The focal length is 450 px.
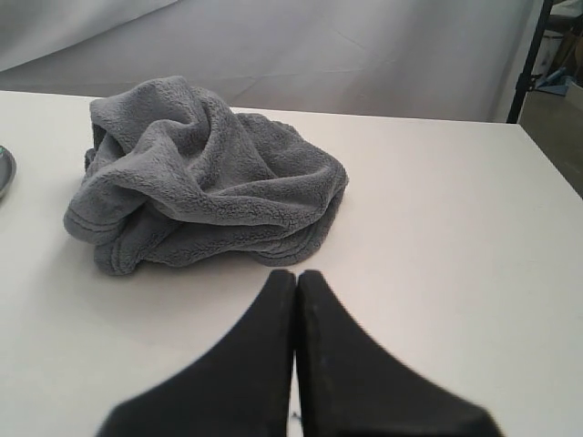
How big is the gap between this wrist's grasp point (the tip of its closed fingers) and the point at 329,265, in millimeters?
279

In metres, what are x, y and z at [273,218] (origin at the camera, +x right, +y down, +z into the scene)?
(-0.013, 0.015, 0.351)

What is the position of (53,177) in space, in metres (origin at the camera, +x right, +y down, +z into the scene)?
(-0.256, -0.024, 0.488)

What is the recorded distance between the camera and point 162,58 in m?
1.132

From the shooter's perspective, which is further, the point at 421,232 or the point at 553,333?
the point at 421,232

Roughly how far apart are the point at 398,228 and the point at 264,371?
1.288 feet

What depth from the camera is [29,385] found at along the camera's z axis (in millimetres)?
288

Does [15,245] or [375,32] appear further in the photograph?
[375,32]

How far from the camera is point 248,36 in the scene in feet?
3.593

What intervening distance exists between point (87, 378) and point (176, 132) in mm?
198

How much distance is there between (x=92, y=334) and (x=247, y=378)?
0.977ft

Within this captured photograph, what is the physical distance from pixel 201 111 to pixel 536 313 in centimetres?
32.9

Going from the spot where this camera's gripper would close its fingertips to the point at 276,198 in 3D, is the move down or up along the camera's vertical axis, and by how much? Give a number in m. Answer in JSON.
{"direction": "up", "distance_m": 0.035}

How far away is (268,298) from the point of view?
0.098 metres

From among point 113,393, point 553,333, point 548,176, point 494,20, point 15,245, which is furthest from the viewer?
point 494,20

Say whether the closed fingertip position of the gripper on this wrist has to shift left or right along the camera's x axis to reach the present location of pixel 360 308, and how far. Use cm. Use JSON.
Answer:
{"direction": "right", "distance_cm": 5.3}

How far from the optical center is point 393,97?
1150 mm

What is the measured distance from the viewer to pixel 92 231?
1.145ft

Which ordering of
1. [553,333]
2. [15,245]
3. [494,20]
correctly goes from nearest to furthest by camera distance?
[553,333] → [15,245] → [494,20]

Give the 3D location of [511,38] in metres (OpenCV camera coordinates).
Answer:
(0.512, -0.374, 1.052)

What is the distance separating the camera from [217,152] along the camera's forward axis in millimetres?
380

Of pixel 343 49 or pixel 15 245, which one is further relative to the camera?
pixel 343 49

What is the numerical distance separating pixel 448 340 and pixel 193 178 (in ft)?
0.736

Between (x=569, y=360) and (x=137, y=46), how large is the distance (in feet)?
3.609

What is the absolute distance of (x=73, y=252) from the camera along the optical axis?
0.391m

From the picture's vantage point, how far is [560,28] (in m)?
3.202

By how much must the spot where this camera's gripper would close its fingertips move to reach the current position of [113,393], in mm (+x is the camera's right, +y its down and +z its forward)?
(-113, 89, 166)
